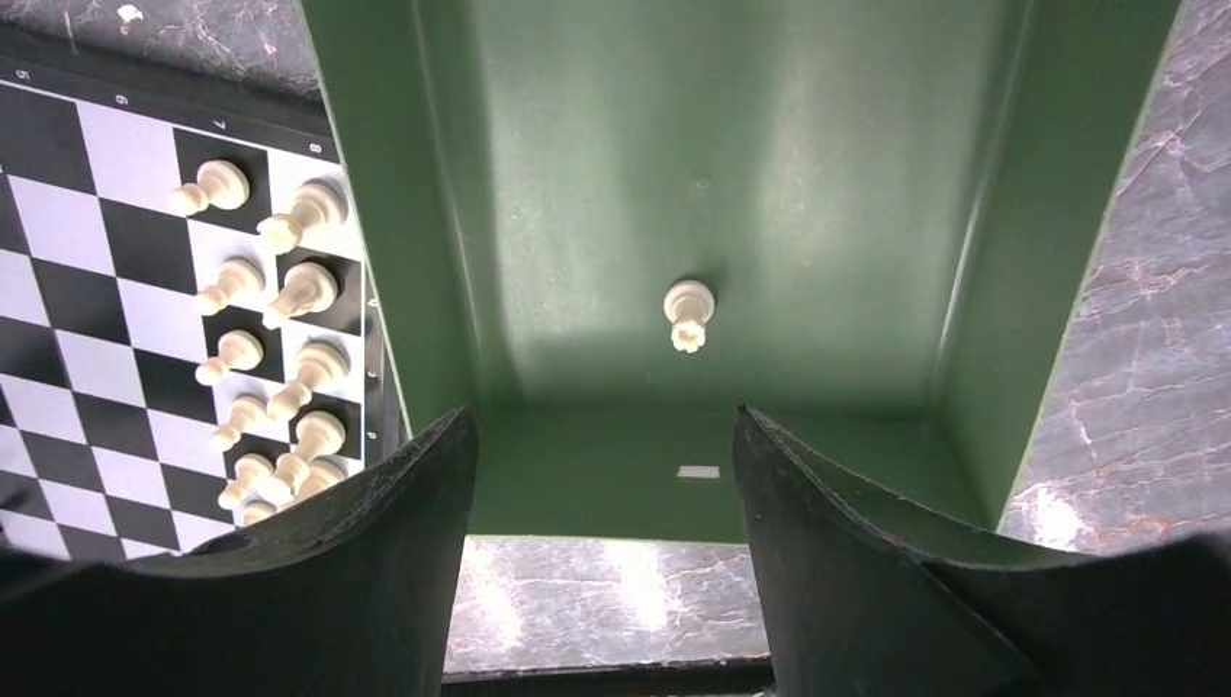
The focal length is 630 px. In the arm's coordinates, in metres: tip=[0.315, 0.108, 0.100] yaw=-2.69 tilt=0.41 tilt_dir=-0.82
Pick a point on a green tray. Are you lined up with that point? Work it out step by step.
Green tray: at (610, 145)
Spot straight below the gripper: (636, 284)
Error right in the picture ≈ -0.009 m
Error up in the picture ≈ 0.048 m
Picture right, in the arm's axes = (cos(yaw), sin(yaw)) = (cos(-2.69), sin(-2.69)) = (-0.900, -0.436)
Picture up, in the arm's axes = (-sin(yaw), cos(yaw)) = (0.436, -0.900)
Move = error right × picture right + error up × picture up = -0.009 × (-0.900, -0.436) + 0.048 × (0.436, -0.900) = (0.029, -0.039) m
Target = tip + move = (0.315, 0.108) + (0.029, -0.039) = (0.344, 0.069) m
Length of the move = √(0.029² + (-0.039)²) = 0.049 m
Lined up (within 0.02 m)? 0.049 ≥ 0.02, so no
